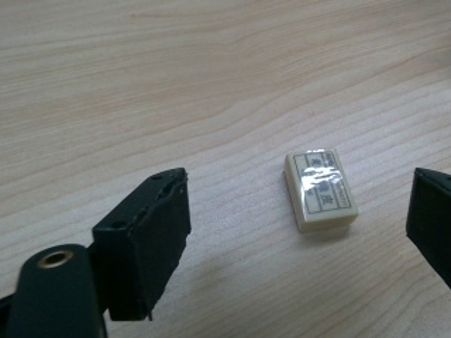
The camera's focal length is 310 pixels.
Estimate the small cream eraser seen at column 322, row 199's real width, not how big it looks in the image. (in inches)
0.9 inches
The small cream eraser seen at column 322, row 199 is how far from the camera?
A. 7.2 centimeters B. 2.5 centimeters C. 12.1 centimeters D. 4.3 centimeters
C.
